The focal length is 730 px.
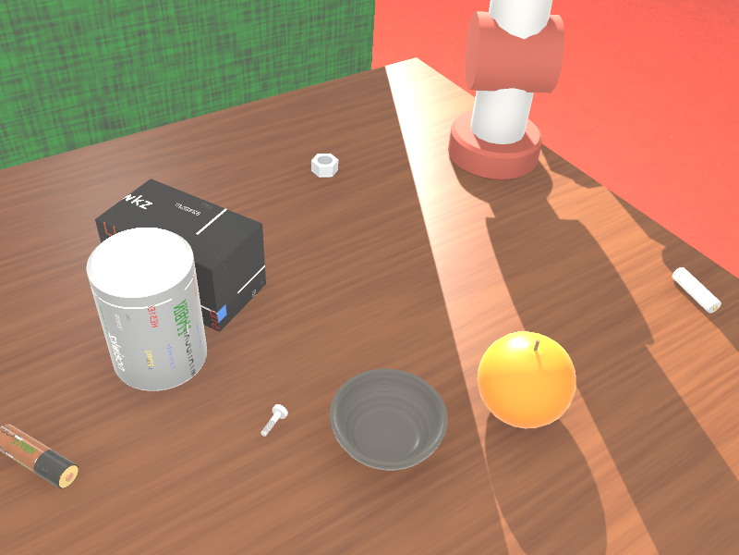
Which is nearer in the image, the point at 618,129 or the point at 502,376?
the point at 502,376

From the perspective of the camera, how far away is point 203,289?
590 millimetres

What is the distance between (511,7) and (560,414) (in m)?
0.40

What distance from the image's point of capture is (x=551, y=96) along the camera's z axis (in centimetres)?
270.7

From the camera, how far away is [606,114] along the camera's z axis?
2.63 m

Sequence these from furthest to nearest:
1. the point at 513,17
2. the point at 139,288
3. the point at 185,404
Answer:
the point at 513,17, the point at 185,404, the point at 139,288

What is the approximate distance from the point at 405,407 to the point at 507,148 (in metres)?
0.35

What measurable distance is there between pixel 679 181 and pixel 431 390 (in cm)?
206.5

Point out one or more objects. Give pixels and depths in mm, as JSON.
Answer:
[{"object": "nut", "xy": [324, 165], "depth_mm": 785}, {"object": "battery", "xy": [37, 457], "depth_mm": 501}, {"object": "bowl", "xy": [388, 418], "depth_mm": 557}]

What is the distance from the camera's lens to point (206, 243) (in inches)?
23.28

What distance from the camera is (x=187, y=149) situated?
0.82m

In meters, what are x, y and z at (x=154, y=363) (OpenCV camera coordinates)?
(-0.160, 0.064, 0.543)

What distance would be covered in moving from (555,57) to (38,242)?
53.1 centimetres

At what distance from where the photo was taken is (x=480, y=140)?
31.43 inches

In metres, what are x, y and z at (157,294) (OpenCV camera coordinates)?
(-0.146, 0.012, 0.501)

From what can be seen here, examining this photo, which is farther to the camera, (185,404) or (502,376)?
(185,404)

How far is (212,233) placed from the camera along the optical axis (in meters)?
0.60

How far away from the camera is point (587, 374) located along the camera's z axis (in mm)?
606
